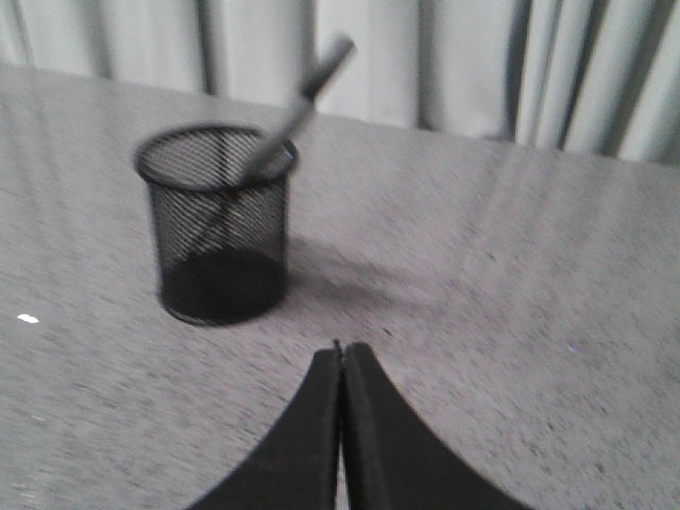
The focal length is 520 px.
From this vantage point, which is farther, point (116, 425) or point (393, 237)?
point (393, 237)

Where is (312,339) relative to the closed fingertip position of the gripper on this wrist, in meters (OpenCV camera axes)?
(-0.019, 0.025, 0.190)

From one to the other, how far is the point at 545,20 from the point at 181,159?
0.42 m

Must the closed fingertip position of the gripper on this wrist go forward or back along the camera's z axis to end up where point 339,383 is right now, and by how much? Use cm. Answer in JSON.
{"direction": "back", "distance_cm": 2.3}

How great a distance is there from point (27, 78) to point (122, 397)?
61.5 centimetres

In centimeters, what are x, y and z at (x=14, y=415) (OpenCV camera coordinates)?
(-15.8, 8.3, 25.2)

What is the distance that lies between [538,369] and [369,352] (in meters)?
0.22

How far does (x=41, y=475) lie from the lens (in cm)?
22.7

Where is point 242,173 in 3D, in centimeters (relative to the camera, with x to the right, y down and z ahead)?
(-5.1, -3.5, 26.0)

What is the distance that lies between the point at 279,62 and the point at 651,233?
44.8 cm

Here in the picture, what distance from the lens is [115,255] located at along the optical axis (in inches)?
14.50

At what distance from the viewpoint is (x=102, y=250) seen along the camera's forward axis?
37.3 centimetres

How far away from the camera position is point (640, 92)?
57.0 cm

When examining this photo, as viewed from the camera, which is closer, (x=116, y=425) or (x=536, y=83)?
(x=116, y=425)

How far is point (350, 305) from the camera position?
0.34m

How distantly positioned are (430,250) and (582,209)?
0.539 ft

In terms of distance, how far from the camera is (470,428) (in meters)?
0.26

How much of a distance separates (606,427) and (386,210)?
238 mm

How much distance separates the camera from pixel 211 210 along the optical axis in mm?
266

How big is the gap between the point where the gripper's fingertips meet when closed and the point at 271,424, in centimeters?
15.4

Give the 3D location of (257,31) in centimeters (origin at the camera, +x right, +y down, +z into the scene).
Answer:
(-10.4, -25.4, 62.6)

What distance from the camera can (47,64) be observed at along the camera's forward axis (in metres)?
0.73

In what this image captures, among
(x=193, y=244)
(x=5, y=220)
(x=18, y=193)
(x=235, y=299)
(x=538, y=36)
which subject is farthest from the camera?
(x=538, y=36)

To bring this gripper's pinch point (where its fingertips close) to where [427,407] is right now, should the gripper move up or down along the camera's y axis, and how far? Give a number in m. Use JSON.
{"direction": "down", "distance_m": 0.052}

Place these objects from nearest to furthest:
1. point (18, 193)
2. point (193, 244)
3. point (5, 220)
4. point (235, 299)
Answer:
1. point (193, 244)
2. point (235, 299)
3. point (5, 220)
4. point (18, 193)

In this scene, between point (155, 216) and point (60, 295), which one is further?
point (60, 295)

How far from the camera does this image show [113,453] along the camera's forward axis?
238mm
